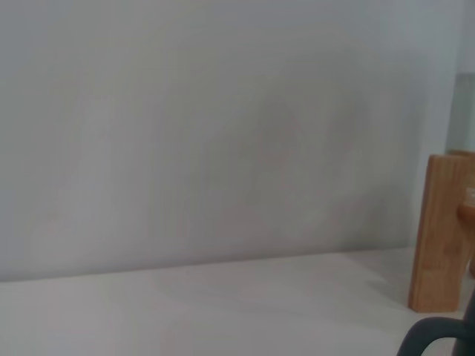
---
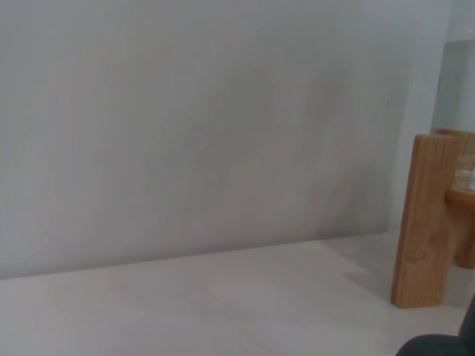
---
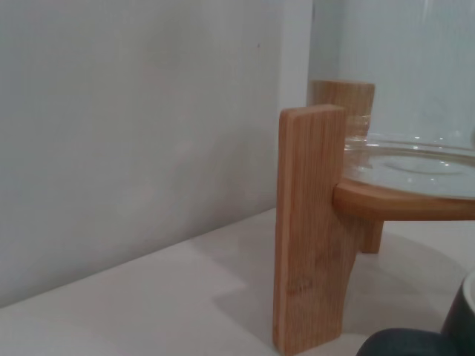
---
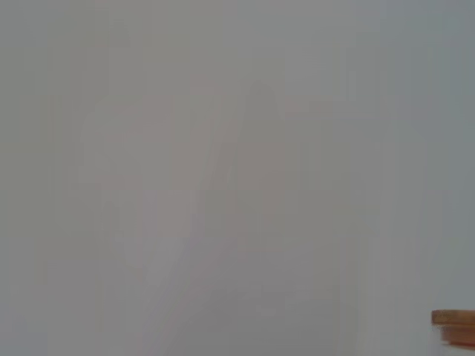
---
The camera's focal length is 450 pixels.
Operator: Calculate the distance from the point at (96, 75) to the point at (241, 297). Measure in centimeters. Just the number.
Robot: 27.7
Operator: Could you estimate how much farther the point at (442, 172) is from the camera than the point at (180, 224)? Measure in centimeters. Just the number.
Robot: 16.9
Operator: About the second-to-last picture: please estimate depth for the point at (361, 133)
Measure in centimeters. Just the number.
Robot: 31.0
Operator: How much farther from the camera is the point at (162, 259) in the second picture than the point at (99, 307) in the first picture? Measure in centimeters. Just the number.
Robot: 6.5
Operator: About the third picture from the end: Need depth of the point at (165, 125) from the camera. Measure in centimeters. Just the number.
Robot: 42.2
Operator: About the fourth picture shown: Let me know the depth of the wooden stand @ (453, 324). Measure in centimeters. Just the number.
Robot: 43.4
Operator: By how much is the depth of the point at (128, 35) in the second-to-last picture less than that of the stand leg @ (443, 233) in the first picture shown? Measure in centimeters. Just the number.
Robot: 6.8
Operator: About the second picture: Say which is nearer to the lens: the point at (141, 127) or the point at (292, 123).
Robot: point at (141, 127)
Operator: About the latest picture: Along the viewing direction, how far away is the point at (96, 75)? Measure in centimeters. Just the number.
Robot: 43.2
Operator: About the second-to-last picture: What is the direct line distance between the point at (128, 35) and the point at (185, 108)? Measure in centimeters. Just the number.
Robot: 7.7
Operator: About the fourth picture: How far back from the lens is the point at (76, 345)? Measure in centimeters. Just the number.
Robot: 40.6
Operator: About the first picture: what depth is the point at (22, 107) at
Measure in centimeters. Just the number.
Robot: 39.2
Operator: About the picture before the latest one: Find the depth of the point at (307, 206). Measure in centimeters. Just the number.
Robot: 23.4
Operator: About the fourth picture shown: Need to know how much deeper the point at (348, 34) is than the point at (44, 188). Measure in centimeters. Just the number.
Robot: 18.3
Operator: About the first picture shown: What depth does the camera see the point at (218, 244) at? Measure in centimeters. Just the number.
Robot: 50.6
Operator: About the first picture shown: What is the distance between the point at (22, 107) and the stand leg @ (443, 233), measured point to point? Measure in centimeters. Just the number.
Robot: 38.0
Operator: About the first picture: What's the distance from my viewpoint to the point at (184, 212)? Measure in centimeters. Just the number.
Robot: 48.0
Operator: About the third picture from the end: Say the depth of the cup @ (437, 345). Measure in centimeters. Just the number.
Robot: 19.5
